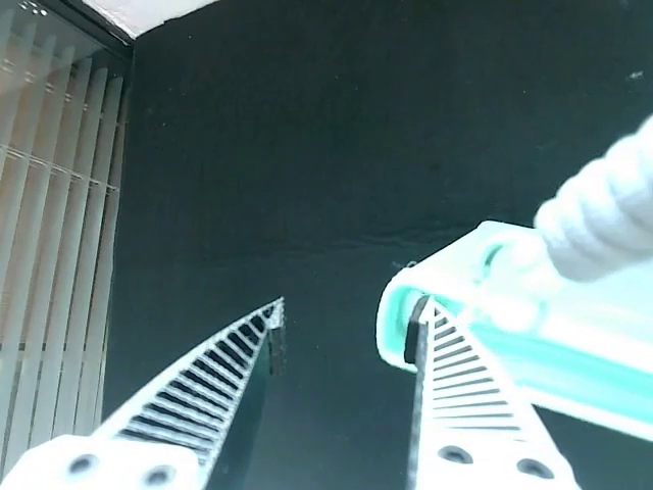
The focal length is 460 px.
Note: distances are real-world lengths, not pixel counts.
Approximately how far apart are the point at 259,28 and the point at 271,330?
16.89 inches

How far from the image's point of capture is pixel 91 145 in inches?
21.32

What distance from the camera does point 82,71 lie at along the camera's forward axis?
541 mm

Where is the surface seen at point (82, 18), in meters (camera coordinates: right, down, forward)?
(-0.271, -0.251, 0.512)

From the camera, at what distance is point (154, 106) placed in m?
0.535

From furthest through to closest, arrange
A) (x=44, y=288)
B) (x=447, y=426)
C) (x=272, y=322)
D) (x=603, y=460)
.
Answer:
(x=44, y=288)
(x=603, y=460)
(x=272, y=322)
(x=447, y=426)

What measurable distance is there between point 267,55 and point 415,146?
19.5 cm

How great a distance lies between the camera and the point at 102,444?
0.257 ft

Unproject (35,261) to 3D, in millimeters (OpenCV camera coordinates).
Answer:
(-295, 17, 470)

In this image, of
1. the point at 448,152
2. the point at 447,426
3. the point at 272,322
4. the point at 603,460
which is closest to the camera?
the point at 447,426

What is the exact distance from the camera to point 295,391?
37.8 centimetres

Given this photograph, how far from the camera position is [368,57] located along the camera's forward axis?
0.407 m

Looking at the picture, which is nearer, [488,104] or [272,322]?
[272,322]

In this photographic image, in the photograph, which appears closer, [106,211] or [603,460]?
[603,460]

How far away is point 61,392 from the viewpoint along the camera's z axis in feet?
1.566

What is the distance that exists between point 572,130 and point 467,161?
2.81 inches

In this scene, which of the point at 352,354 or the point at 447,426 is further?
the point at 352,354

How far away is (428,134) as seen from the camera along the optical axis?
0.368m

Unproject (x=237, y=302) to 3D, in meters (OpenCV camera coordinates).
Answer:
(-0.082, 0.053, 0.424)

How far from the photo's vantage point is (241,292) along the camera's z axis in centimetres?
42.4

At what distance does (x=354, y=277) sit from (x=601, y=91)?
0.715 ft

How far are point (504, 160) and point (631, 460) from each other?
205 mm

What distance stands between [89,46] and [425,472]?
608mm
